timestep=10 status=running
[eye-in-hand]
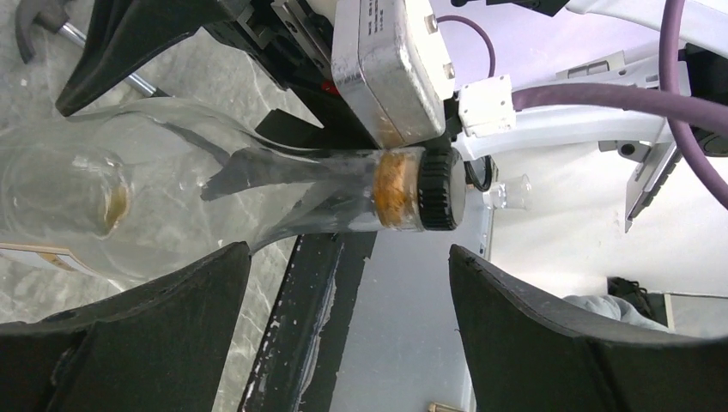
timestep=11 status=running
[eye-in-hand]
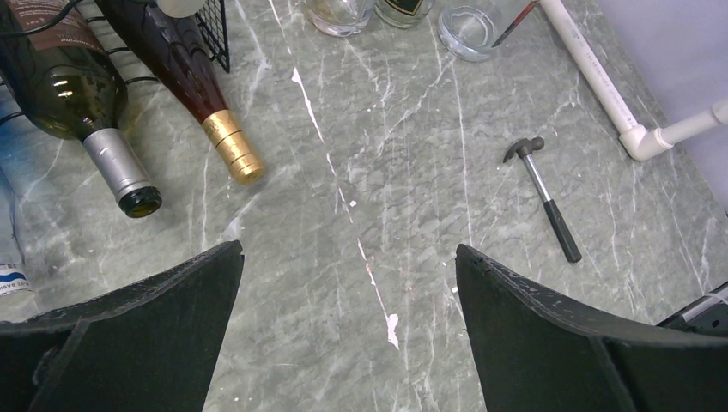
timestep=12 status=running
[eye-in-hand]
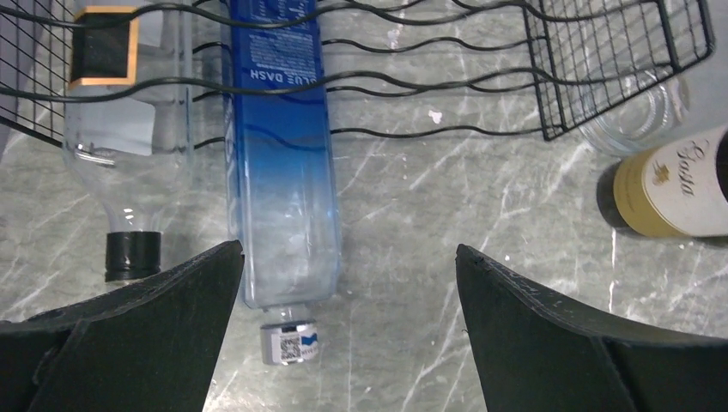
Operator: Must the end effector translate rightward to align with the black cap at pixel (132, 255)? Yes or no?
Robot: no
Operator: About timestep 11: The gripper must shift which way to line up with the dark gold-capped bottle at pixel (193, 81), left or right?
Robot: left
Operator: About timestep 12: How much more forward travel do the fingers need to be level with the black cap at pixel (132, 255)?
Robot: 3.2 cm
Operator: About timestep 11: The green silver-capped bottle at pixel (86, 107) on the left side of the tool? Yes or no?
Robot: yes
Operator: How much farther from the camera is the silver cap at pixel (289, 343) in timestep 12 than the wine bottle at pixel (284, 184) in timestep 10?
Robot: 5.7 cm
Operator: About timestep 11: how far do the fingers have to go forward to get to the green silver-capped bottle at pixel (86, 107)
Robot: 15.3 cm
